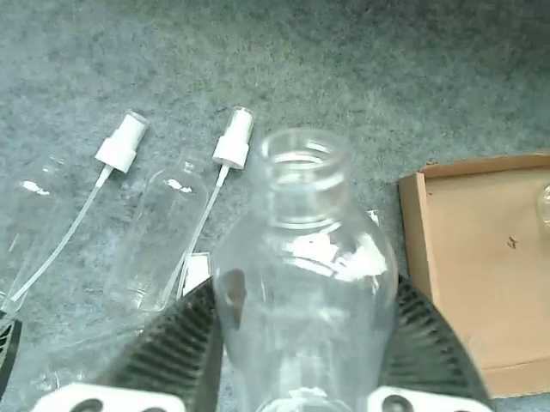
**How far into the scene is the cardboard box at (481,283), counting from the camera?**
29.1 centimetres or so.

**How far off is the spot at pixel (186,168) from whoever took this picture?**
Approximately 28.5 centimetres.

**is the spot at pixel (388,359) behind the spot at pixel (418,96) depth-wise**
no

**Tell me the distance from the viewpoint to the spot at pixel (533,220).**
Close to 29.4 centimetres.

